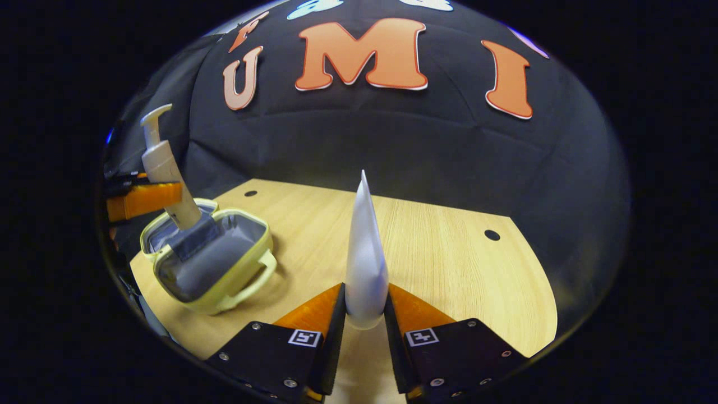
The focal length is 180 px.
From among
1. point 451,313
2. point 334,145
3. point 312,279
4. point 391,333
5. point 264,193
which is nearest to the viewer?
point 391,333

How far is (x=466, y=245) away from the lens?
394mm

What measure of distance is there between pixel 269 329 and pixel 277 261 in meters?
0.29

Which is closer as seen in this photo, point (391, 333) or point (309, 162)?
point (391, 333)

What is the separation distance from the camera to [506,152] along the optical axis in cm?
34.8

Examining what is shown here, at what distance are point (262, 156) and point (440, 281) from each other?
2.321 feet

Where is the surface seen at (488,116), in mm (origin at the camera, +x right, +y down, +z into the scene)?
(327, -287, 302)

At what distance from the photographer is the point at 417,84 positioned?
0.30m

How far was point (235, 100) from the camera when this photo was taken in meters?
0.42

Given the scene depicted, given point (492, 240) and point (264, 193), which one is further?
point (264, 193)

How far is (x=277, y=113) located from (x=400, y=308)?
2.030 ft

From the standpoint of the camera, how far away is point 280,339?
2.50 inches

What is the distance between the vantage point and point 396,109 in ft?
1.22

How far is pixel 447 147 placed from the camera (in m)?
0.41

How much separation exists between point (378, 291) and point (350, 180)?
516 mm

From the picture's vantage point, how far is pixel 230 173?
2.013 ft

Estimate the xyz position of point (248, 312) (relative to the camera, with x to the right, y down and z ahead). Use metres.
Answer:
(-0.179, 0.174, 0.230)

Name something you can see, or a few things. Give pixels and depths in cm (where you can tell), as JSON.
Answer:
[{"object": "suitcase", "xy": [224, 280], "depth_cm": 20.9}, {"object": "tabletop", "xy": [449, 269], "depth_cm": 33.4}, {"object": "pump bottle", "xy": [166, 169]}, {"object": "white tube", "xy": [364, 258], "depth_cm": 10.4}]
